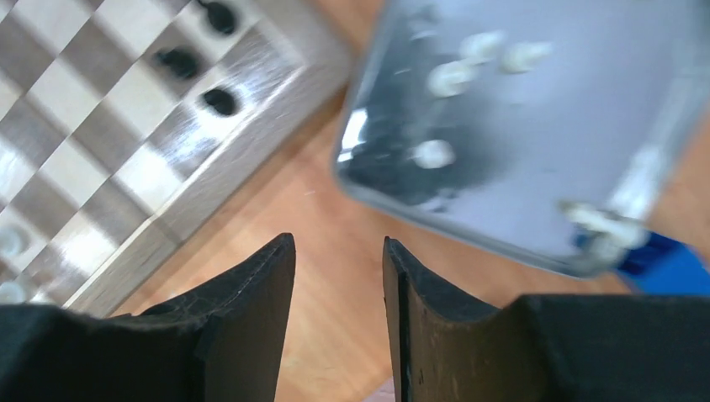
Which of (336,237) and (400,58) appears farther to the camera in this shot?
(336,237)

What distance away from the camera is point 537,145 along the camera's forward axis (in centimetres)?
21.6

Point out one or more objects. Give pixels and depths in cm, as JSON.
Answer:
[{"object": "tray", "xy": [520, 208], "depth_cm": 22.4}, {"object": "board", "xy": [124, 167], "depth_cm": 20.0}]

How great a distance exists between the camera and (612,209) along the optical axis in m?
0.220

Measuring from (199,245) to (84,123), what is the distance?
0.095 meters

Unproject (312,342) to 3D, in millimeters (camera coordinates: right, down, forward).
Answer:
(-29, 98, 249)

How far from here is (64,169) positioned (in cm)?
20.1

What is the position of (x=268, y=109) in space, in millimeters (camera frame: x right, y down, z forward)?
(-46, -49, 192)

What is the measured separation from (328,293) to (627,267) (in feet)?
0.598

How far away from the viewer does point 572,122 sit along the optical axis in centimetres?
21.3

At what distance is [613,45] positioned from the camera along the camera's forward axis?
203 mm

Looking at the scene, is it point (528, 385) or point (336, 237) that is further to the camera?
point (336, 237)

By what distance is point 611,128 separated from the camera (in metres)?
0.213

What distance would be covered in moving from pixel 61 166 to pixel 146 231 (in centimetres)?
5.9

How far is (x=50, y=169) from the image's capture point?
20.2cm

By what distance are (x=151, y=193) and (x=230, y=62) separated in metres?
0.086

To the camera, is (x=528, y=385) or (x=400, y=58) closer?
(x=528, y=385)

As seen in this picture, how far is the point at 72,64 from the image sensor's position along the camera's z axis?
0.190m
